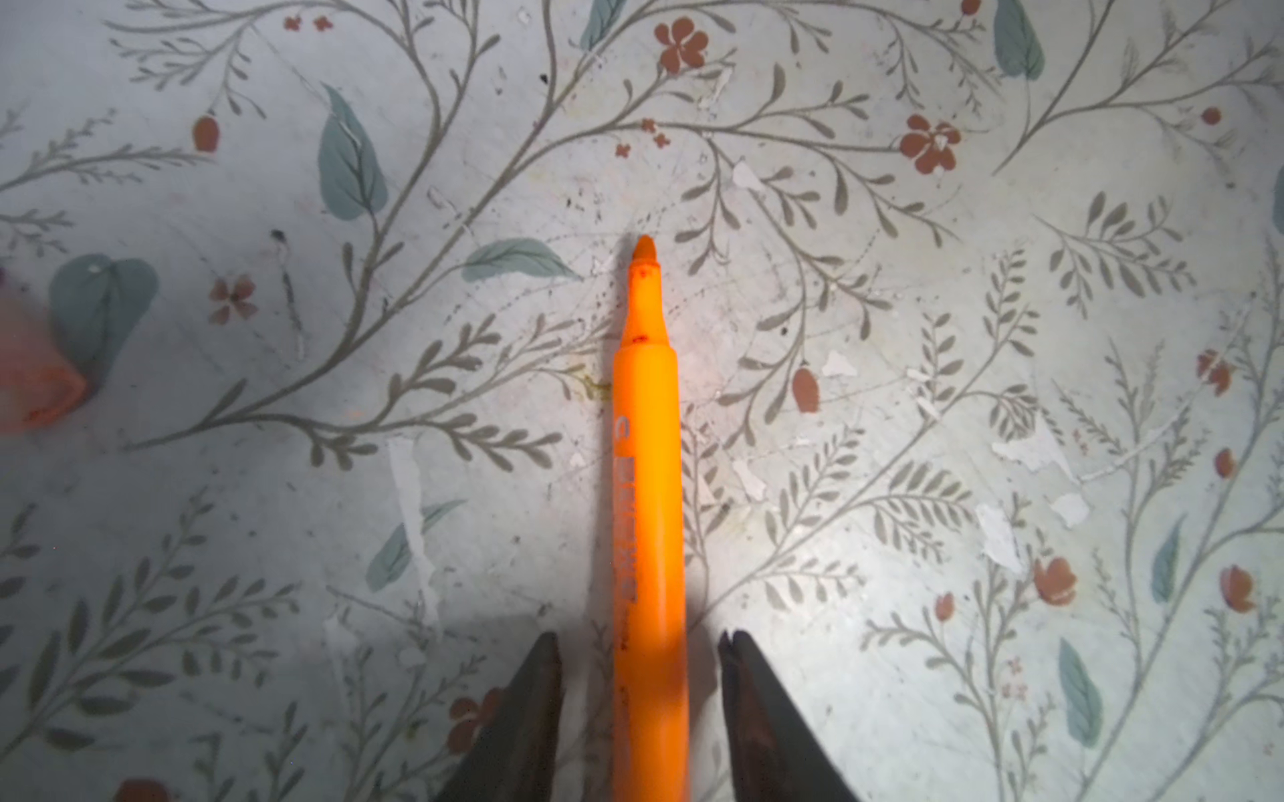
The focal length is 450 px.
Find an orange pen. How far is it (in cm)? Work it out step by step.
Position in the image: (653, 736)
Endpoints: (613, 518), (681, 518)
Size in pixels = 681 - 613 = 68 px
Actual size ≈ 1.4 cm
Distance = focal length × actual size / size in pixels = 450 × 1.4 / 68 = 9.3 cm
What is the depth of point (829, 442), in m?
0.113
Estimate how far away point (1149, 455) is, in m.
0.125
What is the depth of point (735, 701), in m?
0.081
